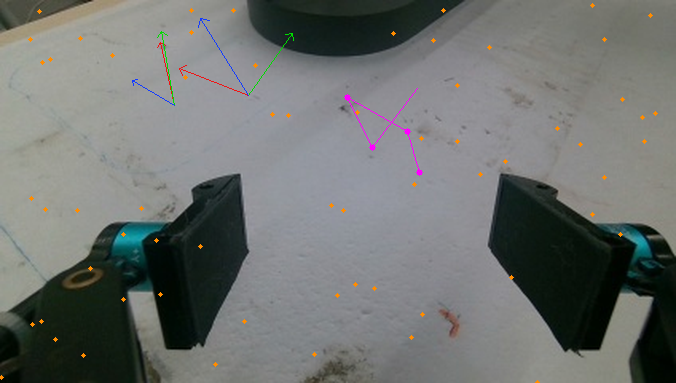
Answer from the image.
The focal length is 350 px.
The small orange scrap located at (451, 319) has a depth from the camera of 140 millimetres.
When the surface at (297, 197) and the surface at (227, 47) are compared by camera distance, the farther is the surface at (227, 47).
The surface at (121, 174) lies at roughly 185 millimetres from the camera.
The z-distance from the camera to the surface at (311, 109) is 221 millimetres.
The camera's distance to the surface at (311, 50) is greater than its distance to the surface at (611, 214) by 83 millimetres.
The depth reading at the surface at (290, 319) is 139 millimetres.
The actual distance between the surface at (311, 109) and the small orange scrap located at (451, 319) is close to 147 millimetres.
